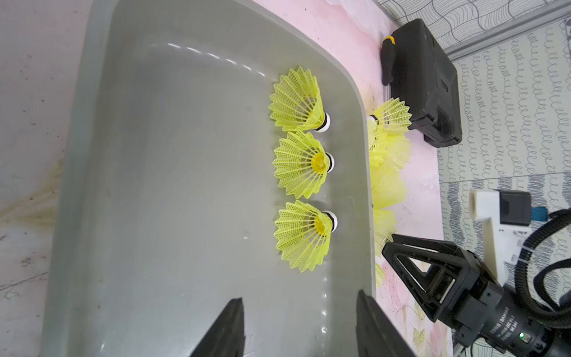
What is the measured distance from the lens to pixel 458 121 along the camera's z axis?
53.8 cm

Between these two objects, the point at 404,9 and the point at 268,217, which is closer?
the point at 268,217

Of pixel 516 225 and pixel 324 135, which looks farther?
pixel 324 135

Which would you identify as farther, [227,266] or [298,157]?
[298,157]

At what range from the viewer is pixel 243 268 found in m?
0.233

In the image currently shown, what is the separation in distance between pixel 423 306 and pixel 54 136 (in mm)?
338

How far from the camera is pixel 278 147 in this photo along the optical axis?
0.270 meters

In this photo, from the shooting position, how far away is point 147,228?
0.615ft

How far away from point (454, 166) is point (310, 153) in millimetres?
574

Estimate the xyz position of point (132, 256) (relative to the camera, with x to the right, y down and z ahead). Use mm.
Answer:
(-108, 51, 180)

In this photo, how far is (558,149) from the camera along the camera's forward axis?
486mm

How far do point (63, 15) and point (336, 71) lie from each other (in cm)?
22.2

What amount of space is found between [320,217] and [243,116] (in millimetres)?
130

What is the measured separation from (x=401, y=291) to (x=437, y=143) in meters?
0.334

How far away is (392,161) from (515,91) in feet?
1.544

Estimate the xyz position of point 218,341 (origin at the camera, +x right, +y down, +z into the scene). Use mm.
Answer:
(-20, 45, 74)

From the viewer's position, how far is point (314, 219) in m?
0.278

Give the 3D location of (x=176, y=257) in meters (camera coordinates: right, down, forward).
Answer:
(-0.085, 0.058, 0.197)

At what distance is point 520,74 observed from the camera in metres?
0.544

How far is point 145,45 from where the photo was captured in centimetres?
18.9

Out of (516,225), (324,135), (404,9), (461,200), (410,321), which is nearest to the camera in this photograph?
(516,225)

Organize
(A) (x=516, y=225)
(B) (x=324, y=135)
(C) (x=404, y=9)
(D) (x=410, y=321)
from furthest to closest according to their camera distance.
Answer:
(C) (x=404, y=9) → (D) (x=410, y=321) → (B) (x=324, y=135) → (A) (x=516, y=225)

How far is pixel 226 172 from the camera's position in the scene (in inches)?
9.04
